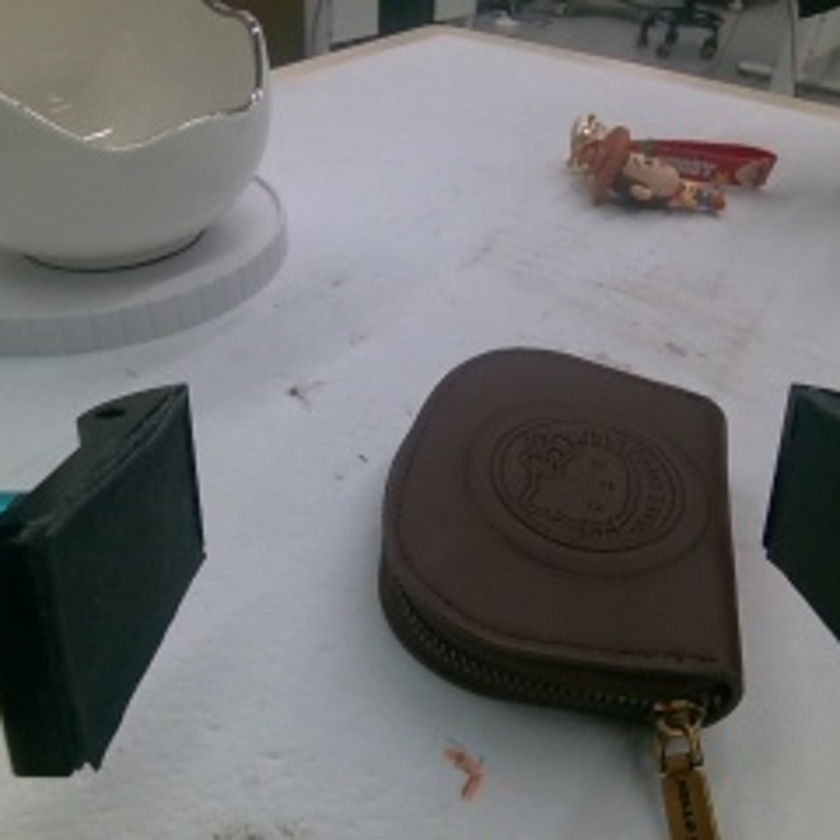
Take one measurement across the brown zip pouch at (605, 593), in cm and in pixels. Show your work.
Actual size ≈ 7.8 cm
Opposite edges: (383, 578), (732, 603)
Size in pixels = √((732 - 383)² + (603 - 578)²) = 350 px
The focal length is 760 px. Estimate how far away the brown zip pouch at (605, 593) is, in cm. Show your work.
Depth = focal length · actual size / size in pixels = 760 · 7.8 / 350 = 16.9 cm
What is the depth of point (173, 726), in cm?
16.4
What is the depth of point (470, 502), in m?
0.18
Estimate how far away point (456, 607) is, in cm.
16.2
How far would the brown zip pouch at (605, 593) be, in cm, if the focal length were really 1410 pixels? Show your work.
Depth = focal length · actual size / size in pixels = 1410 · 7.8 / 350 = 31.4 cm
